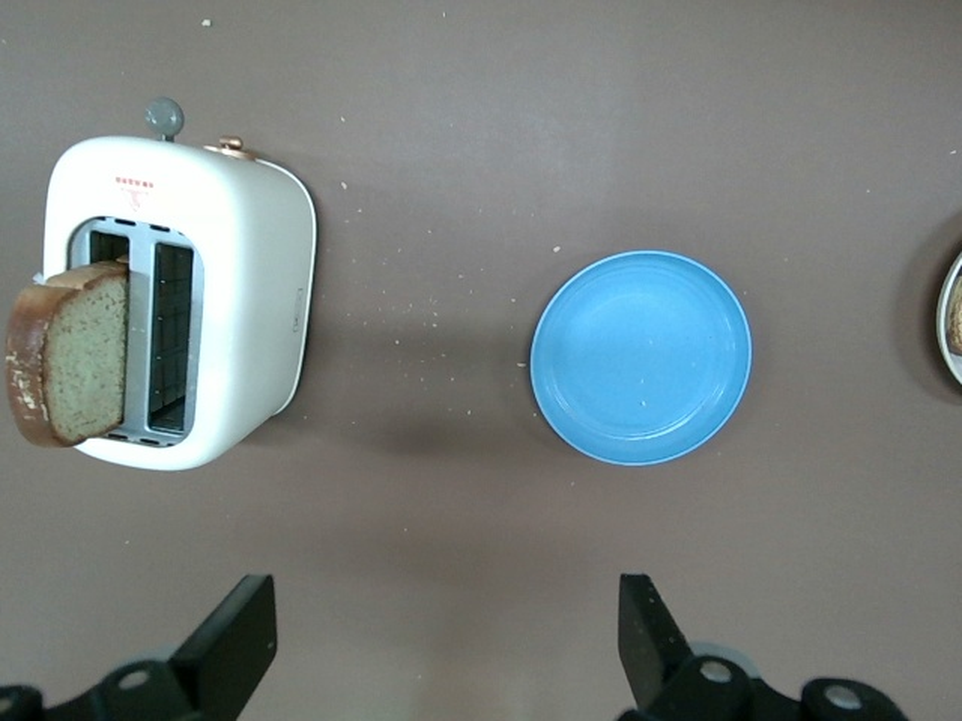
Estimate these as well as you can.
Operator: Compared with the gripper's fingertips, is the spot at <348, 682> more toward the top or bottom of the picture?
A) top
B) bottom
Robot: B
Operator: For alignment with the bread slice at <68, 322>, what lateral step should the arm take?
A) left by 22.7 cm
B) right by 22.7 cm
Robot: A
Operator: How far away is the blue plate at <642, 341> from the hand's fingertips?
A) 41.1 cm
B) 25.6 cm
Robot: A
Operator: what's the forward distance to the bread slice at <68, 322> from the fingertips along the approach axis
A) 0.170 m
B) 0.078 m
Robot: A
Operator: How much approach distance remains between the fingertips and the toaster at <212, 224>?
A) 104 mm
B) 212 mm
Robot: B
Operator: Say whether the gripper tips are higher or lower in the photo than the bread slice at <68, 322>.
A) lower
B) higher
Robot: A
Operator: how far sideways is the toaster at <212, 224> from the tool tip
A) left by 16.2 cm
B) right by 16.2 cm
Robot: A
